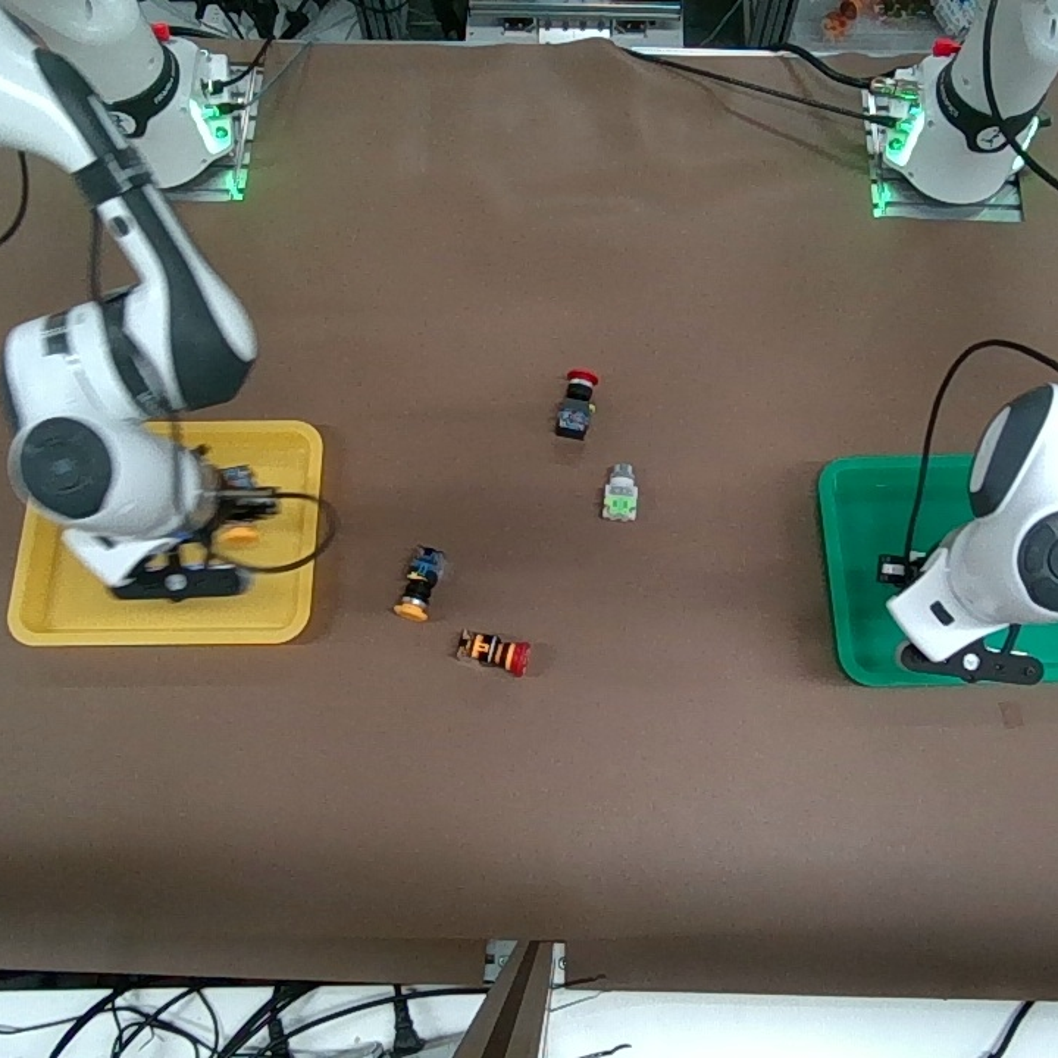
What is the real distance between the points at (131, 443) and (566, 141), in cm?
80.3
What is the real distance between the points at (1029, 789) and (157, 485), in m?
0.91
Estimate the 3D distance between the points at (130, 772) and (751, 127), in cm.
110.7
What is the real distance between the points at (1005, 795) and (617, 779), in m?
0.41
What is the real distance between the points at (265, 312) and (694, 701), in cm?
70.7
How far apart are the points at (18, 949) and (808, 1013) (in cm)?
79.5
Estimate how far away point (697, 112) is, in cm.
128.3
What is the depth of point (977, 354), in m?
1.18
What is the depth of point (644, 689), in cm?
105.0
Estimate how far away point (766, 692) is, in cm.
105.0
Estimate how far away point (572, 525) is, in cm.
111.1
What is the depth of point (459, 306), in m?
1.20
